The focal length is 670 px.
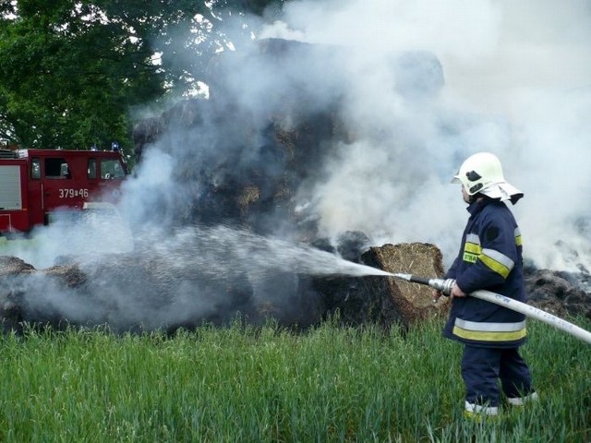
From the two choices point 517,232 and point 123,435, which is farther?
point 517,232

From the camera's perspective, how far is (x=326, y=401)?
11.8 feet

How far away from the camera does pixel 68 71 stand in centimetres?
1620

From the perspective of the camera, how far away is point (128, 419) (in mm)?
3346

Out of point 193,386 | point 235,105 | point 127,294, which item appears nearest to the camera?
point 193,386

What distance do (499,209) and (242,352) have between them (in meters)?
2.22

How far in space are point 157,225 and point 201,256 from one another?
1763 mm

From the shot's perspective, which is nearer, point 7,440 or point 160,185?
point 7,440

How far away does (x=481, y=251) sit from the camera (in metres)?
3.69

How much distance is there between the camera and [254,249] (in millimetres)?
7211

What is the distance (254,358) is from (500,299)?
6.07ft

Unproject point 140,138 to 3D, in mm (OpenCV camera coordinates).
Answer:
(-2280, -1218, 9914)

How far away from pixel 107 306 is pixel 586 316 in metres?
4.71

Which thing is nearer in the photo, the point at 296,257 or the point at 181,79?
the point at 296,257

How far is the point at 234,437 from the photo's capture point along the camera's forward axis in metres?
3.05

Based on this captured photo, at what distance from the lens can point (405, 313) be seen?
237 inches

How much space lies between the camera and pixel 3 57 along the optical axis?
16.7 meters

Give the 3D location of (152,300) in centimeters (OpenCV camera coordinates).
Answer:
(-142, 79, 672)

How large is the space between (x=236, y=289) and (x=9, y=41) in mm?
14083

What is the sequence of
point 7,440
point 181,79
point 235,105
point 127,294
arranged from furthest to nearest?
1. point 181,79
2. point 235,105
3. point 127,294
4. point 7,440

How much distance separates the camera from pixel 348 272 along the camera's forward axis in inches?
214

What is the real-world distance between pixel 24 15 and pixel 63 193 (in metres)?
5.89

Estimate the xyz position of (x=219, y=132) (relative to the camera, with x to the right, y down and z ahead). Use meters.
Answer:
(-0.90, -1.06, 7.99)
